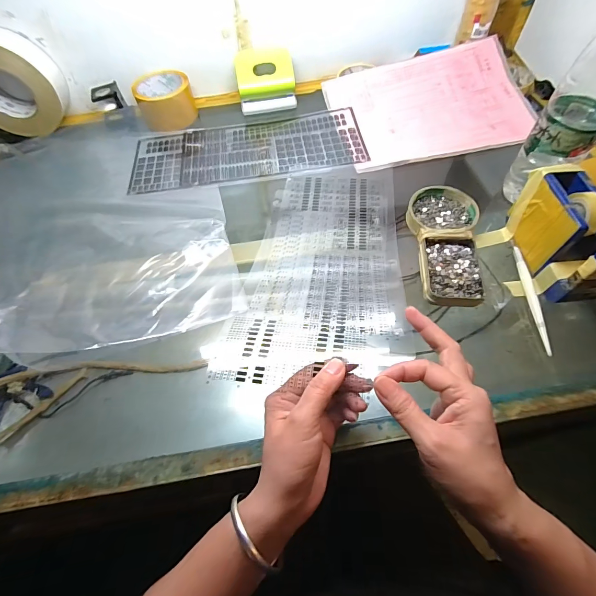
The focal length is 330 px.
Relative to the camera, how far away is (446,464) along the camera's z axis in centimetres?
21.7

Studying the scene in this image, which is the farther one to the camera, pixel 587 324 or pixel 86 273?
pixel 587 324

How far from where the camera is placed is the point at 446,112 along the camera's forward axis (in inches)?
21.76

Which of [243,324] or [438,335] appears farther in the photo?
[243,324]

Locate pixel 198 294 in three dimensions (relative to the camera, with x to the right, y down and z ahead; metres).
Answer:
(-0.119, -0.005, 0.393)

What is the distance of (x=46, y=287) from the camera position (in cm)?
39.8

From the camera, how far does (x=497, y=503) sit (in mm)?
213

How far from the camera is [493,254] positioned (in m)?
0.56

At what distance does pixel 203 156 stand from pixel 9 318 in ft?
1.14

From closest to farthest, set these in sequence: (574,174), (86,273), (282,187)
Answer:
(574,174) → (86,273) → (282,187)

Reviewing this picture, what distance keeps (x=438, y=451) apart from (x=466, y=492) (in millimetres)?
31

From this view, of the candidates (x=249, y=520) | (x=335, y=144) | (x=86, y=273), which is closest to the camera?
(x=249, y=520)

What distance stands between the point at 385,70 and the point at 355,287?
0.46m

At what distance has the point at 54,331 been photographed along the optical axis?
0.35m

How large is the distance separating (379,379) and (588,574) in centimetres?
17.4

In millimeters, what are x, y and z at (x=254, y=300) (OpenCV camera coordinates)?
(-45, 3, 343)

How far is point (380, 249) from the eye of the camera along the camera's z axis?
0.41 meters

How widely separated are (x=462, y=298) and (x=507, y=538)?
217 mm

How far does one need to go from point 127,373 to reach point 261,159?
1.323ft

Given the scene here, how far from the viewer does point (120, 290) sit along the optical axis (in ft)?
1.31

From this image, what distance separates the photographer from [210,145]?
54.5cm

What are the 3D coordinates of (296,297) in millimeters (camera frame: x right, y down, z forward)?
(-2, 0, 344)

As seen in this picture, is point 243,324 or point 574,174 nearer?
point 243,324
